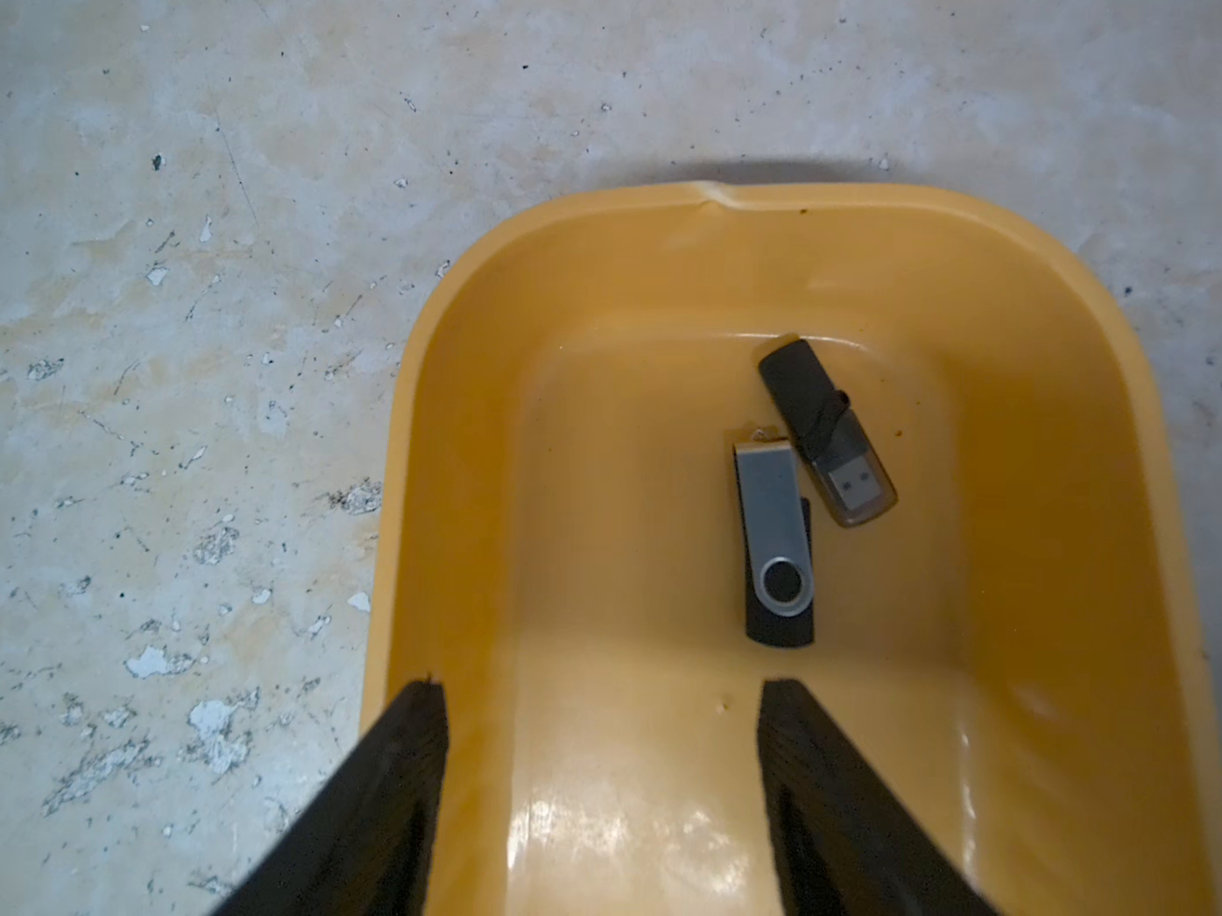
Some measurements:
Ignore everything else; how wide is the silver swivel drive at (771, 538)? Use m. It's about 0.018 metres across.
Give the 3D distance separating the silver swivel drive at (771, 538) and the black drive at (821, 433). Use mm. They're about 33 millimetres apart.
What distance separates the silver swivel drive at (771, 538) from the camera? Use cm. Close to 17.0 centimetres.
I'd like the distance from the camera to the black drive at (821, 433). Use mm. Its depth is about 177 millimetres.
